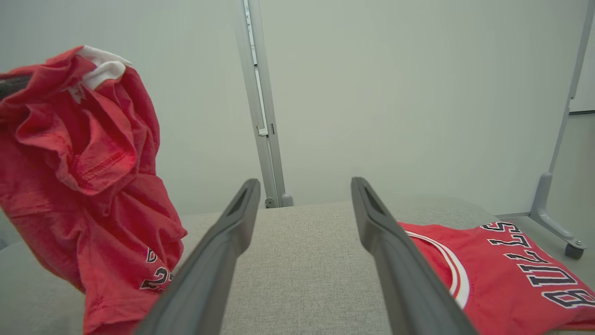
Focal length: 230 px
Relative to the point at (212,302), the point at (171,12) is further back by 0.606 meters.
From where the picture was taken, the point at (314,214) is about 0.470 meters away.
The estimated distance from the point at (303,108) to the point at (212,302) is 0.728 meters.
In this image, the depth of the point at (333,231) is roughly 0.397 meters.
